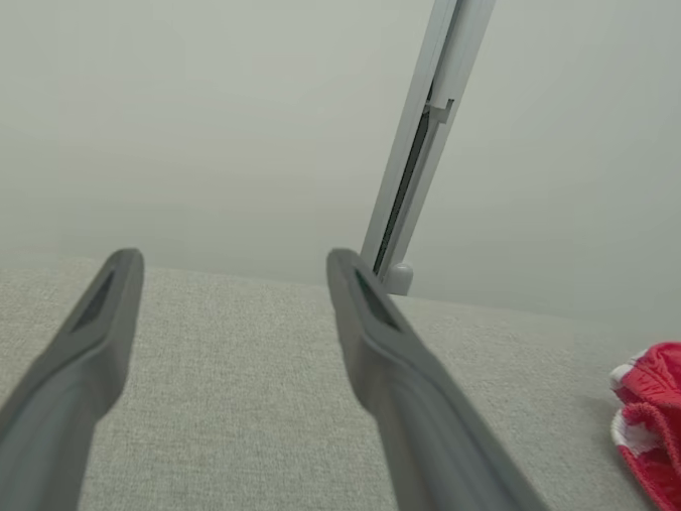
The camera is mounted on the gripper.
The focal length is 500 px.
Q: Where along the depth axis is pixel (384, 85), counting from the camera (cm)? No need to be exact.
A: Close to 68 cm.
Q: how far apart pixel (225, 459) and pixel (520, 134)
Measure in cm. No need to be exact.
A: Best guess: 67 cm.
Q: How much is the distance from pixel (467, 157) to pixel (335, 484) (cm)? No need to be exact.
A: That's roughly 61 cm.
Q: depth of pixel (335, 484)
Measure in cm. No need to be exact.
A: Close to 25 cm.
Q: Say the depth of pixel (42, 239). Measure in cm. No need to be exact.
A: It's about 65 cm away.
